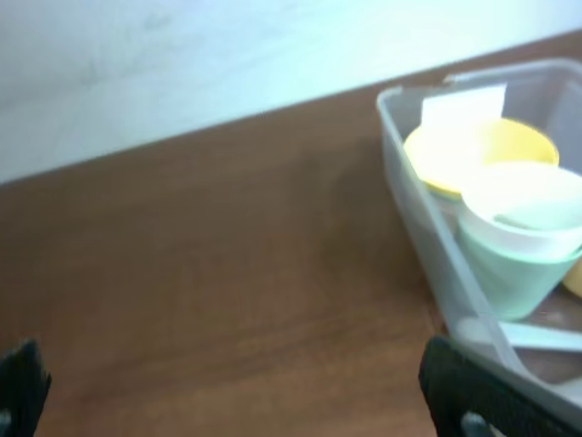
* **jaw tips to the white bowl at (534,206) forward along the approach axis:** 165 mm
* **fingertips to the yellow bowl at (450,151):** 363 mm
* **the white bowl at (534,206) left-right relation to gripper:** right
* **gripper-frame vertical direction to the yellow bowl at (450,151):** down
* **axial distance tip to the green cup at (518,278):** 146 mm
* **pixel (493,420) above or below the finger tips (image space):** below
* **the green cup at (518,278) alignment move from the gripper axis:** right by 188 mm, down by 78 mm
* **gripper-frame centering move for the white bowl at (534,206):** right by 197 mm, down by 34 mm
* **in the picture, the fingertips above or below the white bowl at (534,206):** below
